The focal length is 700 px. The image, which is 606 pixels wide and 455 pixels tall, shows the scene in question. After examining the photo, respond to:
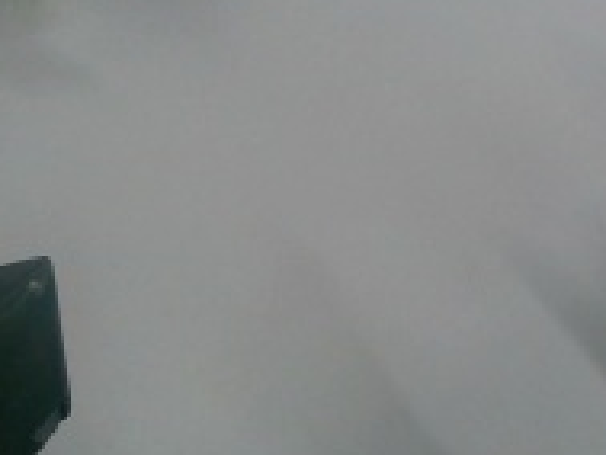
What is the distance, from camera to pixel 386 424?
176 mm

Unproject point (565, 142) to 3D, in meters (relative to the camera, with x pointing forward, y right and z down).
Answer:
(0.227, 0.088, -0.028)

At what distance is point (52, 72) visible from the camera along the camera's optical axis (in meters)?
0.256

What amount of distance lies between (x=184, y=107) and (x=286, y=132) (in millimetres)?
38

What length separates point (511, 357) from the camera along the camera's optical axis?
0.606 feet

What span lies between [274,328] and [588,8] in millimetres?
181

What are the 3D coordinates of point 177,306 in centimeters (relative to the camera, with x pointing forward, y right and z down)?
(19.9, -3.5, 2.2)

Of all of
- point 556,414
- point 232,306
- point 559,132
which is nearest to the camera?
point 556,414

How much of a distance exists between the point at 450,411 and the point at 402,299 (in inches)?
1.37

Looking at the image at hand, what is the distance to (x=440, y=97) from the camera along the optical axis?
24.2 cm

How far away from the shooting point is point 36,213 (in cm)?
22.0

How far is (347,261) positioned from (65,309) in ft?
0.266

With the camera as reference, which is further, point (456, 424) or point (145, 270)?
point (145, 270)

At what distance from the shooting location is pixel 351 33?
0.263 m

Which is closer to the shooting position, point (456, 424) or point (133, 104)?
point (456, 424)

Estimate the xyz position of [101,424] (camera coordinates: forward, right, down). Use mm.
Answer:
(181, -51, 51)

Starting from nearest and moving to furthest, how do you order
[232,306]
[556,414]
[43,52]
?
1. [556,414]
2. [232,306]
3. [43,52]

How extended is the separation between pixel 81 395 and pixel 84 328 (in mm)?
20

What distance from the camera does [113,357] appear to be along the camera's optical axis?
0.628ft

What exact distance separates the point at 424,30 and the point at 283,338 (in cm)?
13.6

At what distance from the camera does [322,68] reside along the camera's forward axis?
252 mm

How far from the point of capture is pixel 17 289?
0.079 meters

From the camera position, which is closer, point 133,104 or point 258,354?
point 258,354
